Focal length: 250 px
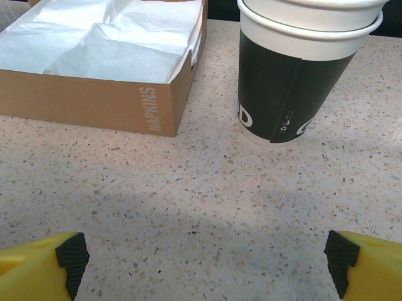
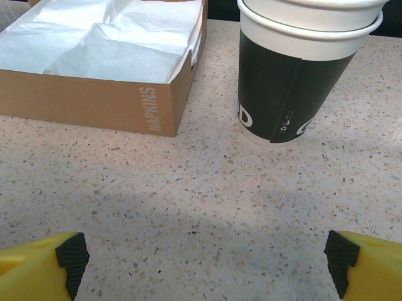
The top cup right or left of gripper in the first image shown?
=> right
